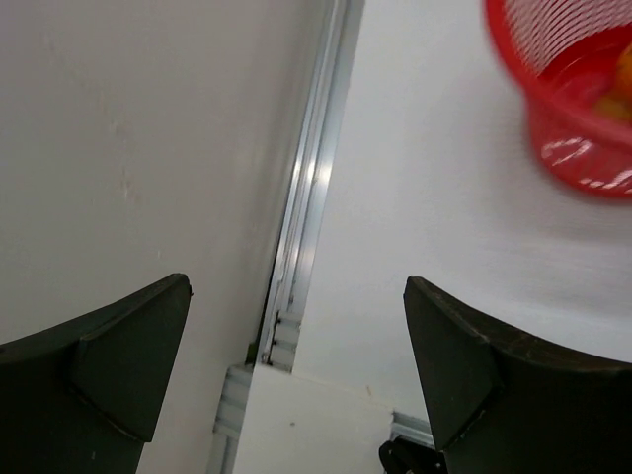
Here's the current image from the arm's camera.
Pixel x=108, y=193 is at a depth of 0.329 meters.
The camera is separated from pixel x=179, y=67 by 0.377 meters.
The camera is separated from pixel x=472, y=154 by 0.445 meters.
